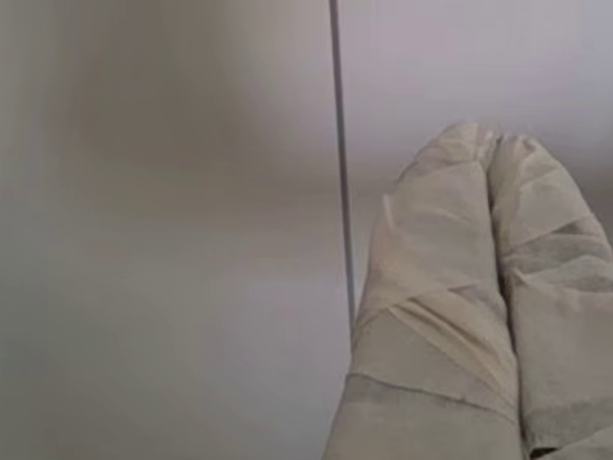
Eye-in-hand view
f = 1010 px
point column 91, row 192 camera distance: 735 mm.
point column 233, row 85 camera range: 652 mm.
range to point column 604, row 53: 604 mm.
